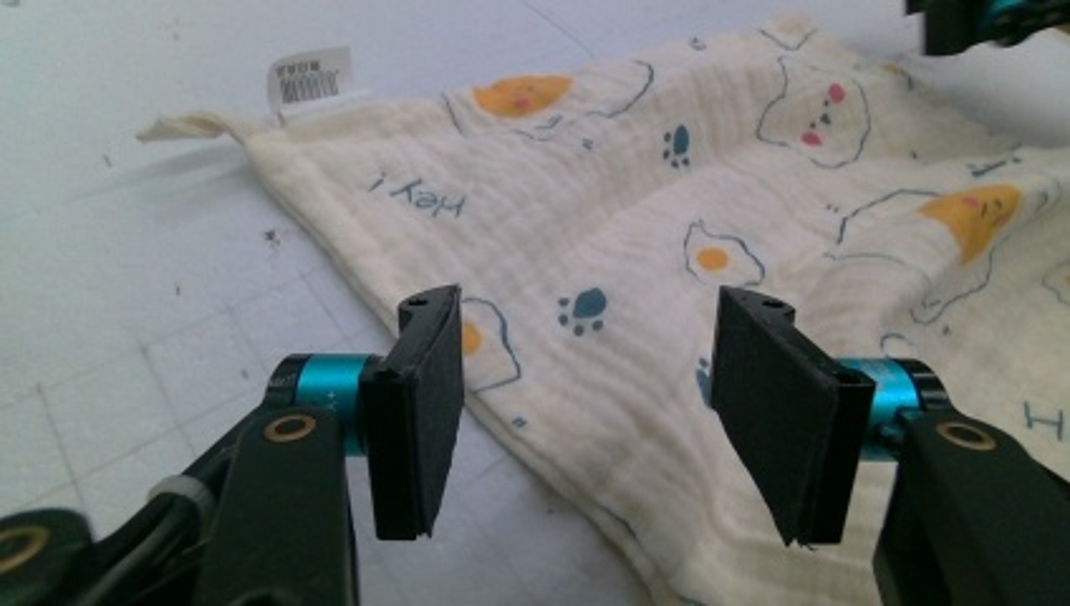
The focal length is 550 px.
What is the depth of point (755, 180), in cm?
20.9
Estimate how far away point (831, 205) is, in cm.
20.7
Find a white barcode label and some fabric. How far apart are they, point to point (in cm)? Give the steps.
White barcode label: pixel (309, 77), depth ≈ 19.8 cm
Fabric: pixel (745, 157), depth ≈ 21.7 cm
Offset in the image plane ≈ 16.8 cm
Depth offset = 21.7 − 19.8 = 1.9 cm
Total distance = √(offset in the image plane² + depth offset²) = √(16.8² + 1.9²) = 16.9 cm
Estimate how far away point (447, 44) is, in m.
0.232
